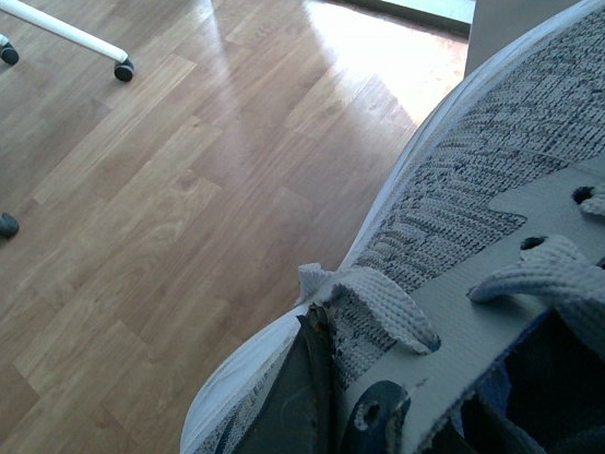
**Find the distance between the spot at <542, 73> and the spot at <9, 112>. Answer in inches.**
That's roughly 52.3 in.

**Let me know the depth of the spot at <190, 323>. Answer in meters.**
I'd say 0.738 m.

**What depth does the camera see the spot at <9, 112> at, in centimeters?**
Close to 111.3 cm.

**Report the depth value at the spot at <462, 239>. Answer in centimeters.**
8.9 cm from the camera.

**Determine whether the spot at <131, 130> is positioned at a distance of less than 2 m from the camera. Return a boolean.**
true

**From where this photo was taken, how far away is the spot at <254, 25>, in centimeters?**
Its depth is about 110.2 cm.

